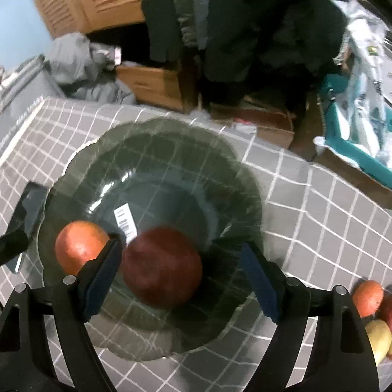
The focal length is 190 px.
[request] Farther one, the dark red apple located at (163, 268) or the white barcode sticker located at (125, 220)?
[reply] The white barcode sticker
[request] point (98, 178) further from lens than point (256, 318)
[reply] Yes
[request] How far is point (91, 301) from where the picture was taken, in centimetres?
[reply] 6.0 centimeters
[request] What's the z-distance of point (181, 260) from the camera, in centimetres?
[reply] 13.6 centimeters
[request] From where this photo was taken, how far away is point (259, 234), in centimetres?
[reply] 17.8 centimeters
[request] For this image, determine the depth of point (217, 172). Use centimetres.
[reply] 20.7 centimeters
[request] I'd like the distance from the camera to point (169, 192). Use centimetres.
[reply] 21.4 centimeters
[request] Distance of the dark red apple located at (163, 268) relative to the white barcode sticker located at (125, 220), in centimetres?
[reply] 10.2 centimeters
